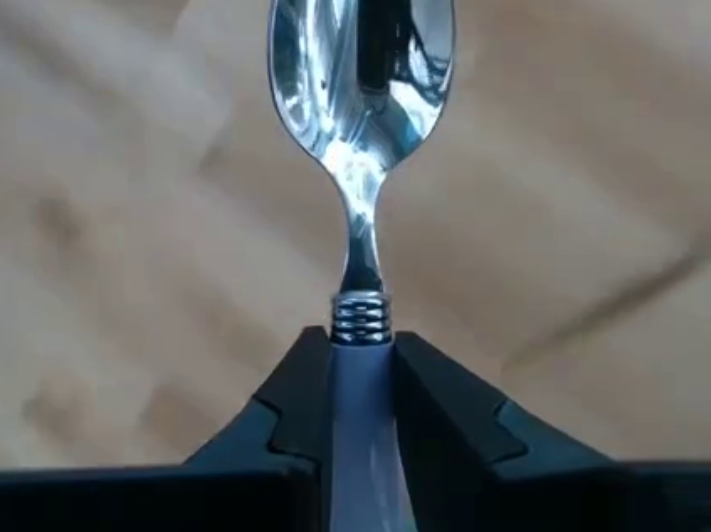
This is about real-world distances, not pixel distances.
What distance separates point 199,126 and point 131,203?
0.055 meters

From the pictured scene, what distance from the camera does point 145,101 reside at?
0.887 ft

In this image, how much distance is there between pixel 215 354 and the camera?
0.276 meters

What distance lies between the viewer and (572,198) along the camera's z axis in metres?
0.233

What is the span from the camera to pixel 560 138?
23.1 cm

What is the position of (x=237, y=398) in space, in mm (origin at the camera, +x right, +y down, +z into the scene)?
(-60, 68, 276)

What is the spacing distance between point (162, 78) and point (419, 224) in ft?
0.486

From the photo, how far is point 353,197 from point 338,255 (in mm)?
153

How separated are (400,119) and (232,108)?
178 millimetres

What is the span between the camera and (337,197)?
25.4cm

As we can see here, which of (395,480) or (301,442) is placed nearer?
(301,442)

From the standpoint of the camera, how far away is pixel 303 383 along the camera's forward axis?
0.078m

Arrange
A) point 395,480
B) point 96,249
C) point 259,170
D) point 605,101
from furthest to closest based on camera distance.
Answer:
point 96,249 > point 259,170 > point 605,101 > point 395,480

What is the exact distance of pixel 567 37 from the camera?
22.6 centimetres

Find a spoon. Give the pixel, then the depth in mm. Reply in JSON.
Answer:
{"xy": [362, 57], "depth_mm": 103}

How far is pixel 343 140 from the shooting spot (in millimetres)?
103

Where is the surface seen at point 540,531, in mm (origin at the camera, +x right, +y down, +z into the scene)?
(17, 24, 51)
